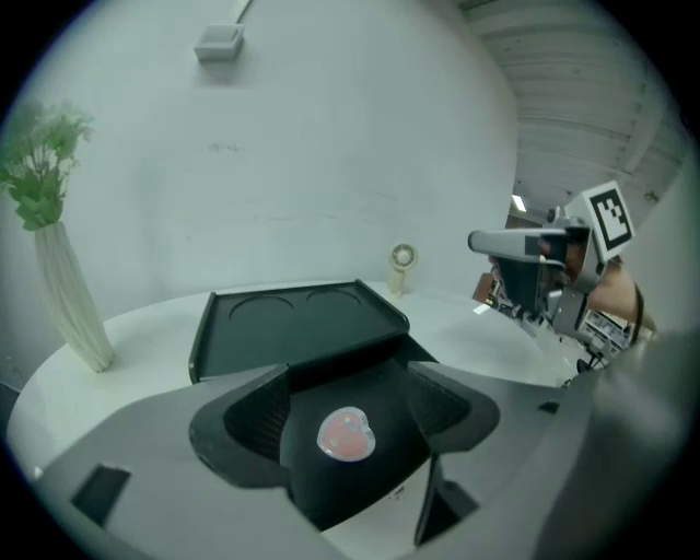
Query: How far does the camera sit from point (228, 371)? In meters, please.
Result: That's 0.121 meters.
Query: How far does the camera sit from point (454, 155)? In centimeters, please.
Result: I'd say 53.1 centimeters.
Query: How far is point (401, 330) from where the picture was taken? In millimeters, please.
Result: About 216 millimeters.
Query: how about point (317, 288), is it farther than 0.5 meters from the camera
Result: nope
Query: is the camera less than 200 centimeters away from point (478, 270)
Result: yep
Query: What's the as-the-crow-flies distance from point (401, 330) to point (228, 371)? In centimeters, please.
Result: Approximately 20.8 centimeters.
